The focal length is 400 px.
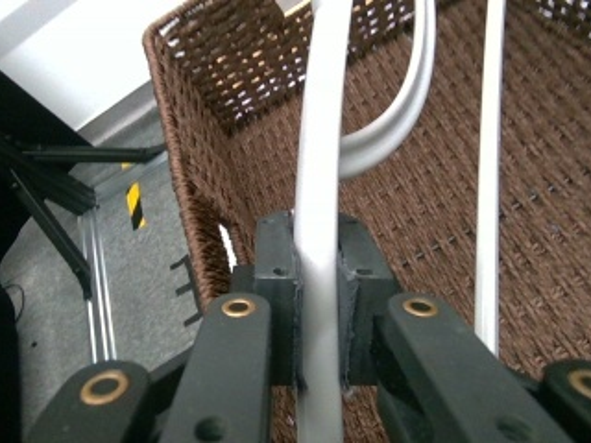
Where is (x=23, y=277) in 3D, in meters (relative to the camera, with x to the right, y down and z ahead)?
(-0.933, 0.193, 1.300)

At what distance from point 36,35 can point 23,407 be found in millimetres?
1086

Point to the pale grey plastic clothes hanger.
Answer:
[322,185]

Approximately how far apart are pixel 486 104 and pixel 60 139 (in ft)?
4.28

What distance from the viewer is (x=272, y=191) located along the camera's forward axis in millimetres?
318

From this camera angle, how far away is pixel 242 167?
33.8 cm

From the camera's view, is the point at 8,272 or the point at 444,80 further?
the point at 8,272

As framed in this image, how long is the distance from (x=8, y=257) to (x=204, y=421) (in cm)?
168.2

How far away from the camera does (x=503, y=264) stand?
238mm

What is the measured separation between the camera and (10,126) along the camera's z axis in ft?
3.45

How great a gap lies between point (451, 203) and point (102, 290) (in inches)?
44.73

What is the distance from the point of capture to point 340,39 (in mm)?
96

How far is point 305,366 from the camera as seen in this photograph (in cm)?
8.1

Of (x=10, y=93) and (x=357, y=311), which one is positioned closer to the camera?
(x=357, y=311)

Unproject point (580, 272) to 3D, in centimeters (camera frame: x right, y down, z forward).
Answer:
(15.1, 2.7, 22.3)

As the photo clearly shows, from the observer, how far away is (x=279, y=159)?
12.89 inches

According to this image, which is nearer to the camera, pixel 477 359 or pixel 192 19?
pixel 477 359

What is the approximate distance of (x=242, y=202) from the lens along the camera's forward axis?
295 millimetres
